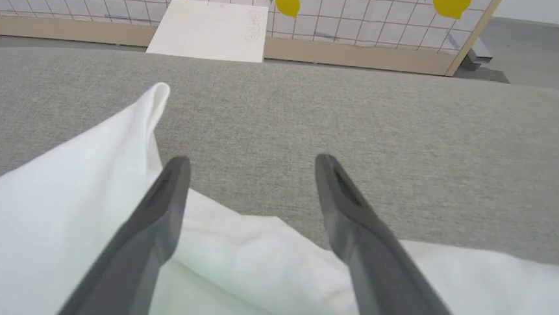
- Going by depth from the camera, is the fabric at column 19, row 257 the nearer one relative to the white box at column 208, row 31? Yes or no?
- yes
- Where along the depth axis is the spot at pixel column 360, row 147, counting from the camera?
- The depth is 198 millimetres.
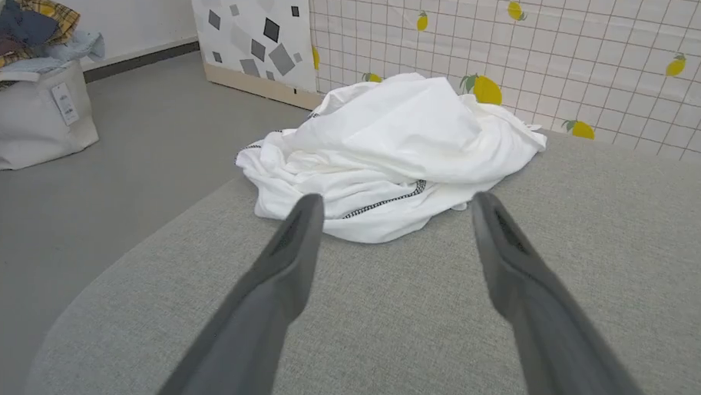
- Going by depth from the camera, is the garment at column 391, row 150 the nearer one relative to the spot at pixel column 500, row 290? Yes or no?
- no
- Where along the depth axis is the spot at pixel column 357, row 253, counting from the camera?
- The depth is 292 millimetres.
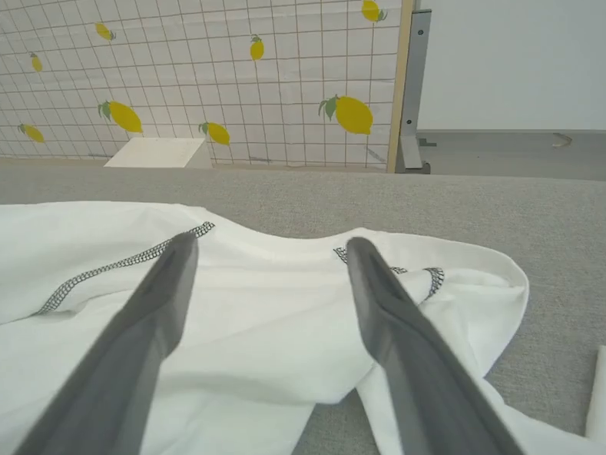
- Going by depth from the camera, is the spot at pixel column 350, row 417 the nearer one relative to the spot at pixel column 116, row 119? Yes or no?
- yes
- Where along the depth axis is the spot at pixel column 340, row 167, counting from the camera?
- The depth is 932 millimetres.
